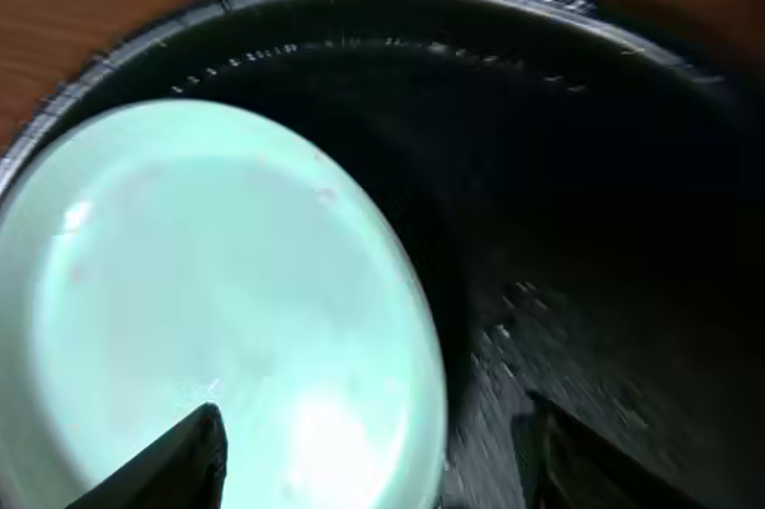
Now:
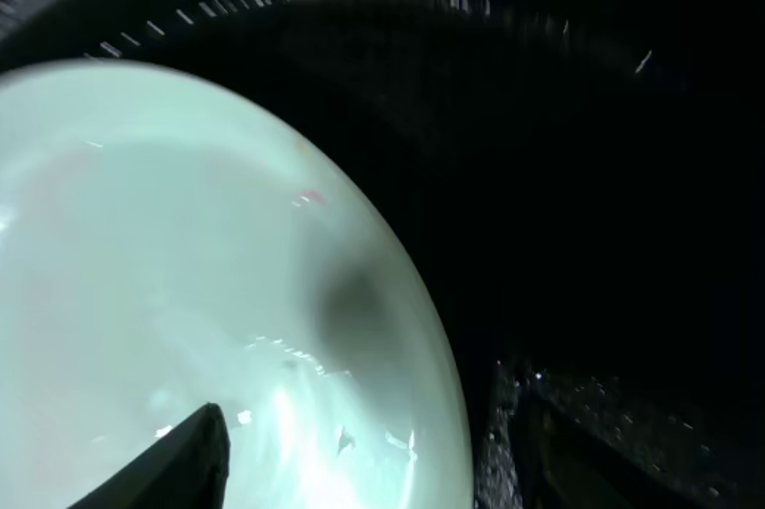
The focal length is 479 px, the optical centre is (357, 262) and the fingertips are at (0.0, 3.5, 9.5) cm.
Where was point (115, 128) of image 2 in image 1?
[181, 149]
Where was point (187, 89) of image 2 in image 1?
[237, 117]
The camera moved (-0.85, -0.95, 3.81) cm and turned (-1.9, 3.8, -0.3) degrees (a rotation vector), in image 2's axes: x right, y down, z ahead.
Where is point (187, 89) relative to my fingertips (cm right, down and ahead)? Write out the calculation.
Match in image 1: (237, 117)
Lens distortion: small
With the camera's turn undone = (237, 117) rotated by (1.9, -3.8, 0.3) degrees = (202, 96)
Disparity in x = 202 - 187 = 15 px
Pixels from centre = 202 - 357 = -155 px
Depth = (focal length · move right - pixels from centre · move ahead) / disparity = (479 · (-0.85) - (-155) · 3.81) / 15 = (-407.15 - (-590.55)) / 15 = 183.4 / 15 = 12.2 cm
Right of the camera = (x - centre x) · depth / focal length = (187 - 357) · 12.2 / 479 = -4.3 cm
Down from the camera = (y - centre y) · depth / focal length = (89 - 262) · 12.2 / 479 = -4.4 cm
Offset = (right, down, depth) - fingertips = (-4.3, -4.4, 12.2) - (0.0, 3.5, 9.5) = (-4.3, -7.9, 2.7) cm
Between the fingers? no
